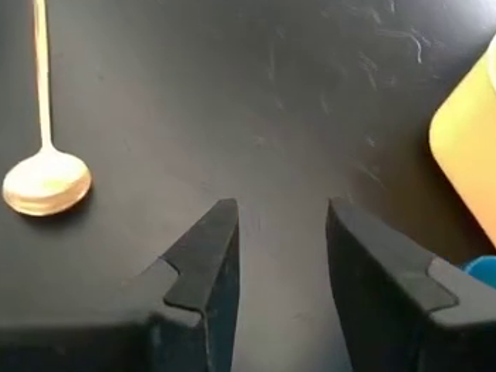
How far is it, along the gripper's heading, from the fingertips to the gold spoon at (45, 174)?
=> 11.1 cm
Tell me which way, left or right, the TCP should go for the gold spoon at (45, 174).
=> Left
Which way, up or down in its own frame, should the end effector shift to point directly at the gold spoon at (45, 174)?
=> Down
